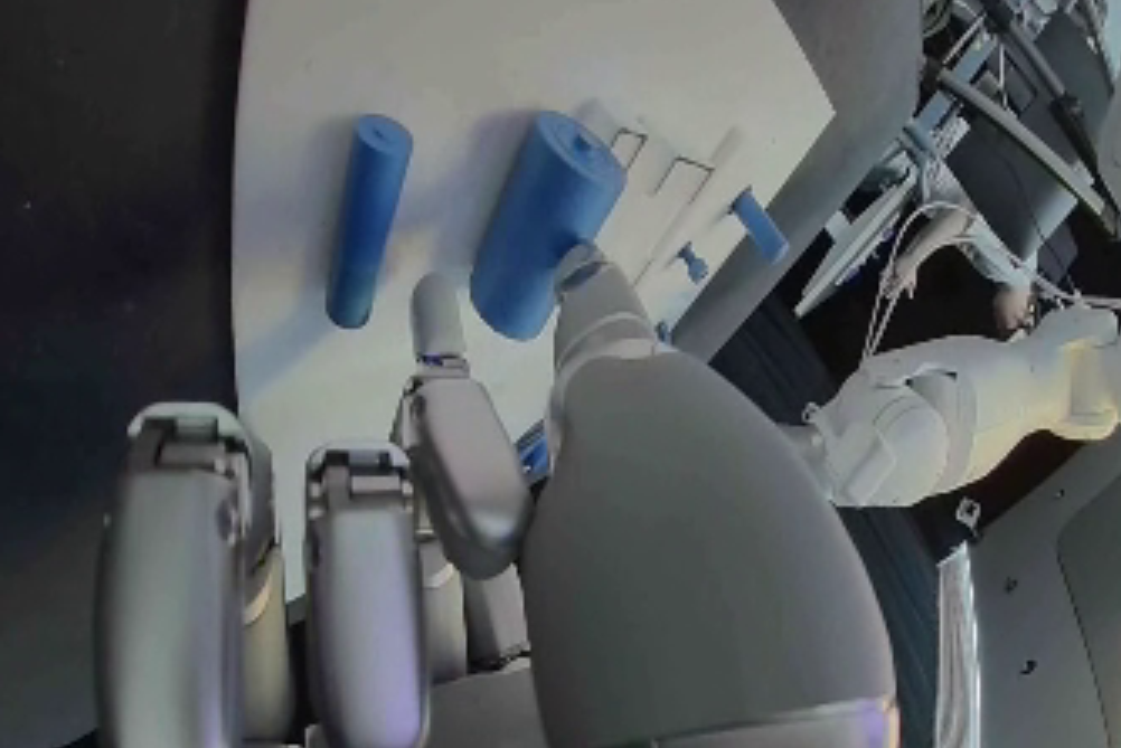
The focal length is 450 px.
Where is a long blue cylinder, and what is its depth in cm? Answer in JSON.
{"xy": [380, 152], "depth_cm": 9.4}
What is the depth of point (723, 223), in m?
0.297
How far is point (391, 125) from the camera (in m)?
0.099
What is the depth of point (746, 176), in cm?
26.6
